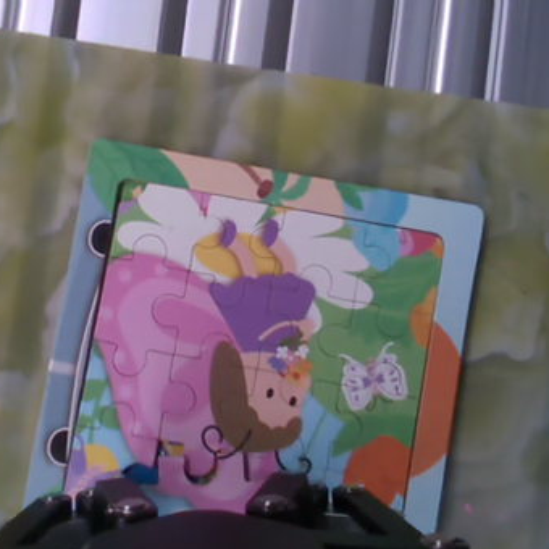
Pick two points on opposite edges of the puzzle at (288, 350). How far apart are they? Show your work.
Actual span ≈ 14.7 cm
Opposite edges: (64, 315), (456, 377)
Span in pixels = sqrt((456 - 64)^2 + (377 - 315)^2) = 397 px
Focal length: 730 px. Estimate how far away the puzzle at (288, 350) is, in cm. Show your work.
Depth = focal length * actual span / span in pixels = 730 * 14.7 / 397 = 27.0 cm
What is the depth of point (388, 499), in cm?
26.8
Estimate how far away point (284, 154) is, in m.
0.28
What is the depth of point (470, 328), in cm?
27.6
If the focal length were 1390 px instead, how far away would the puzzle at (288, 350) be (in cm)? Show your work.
Depth = focal length * actual span / span in pixels = 1390 * 14.7 / 397 = 51.5 cm
